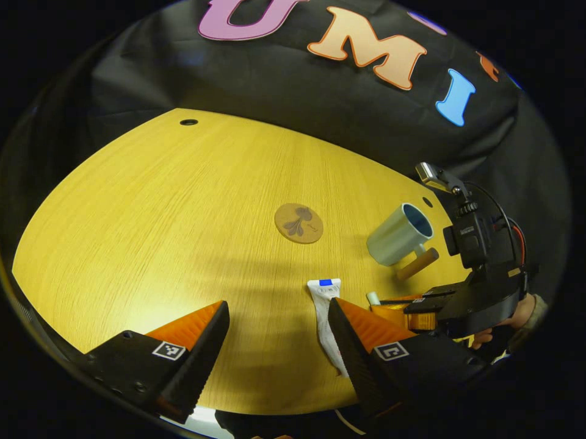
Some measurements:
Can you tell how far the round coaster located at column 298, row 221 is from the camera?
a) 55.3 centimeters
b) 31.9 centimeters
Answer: b
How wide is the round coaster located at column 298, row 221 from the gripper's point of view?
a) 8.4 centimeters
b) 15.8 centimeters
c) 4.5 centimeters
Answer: a
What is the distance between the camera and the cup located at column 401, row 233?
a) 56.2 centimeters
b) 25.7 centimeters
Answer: b
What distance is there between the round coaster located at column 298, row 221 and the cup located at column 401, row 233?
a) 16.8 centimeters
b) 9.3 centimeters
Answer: a
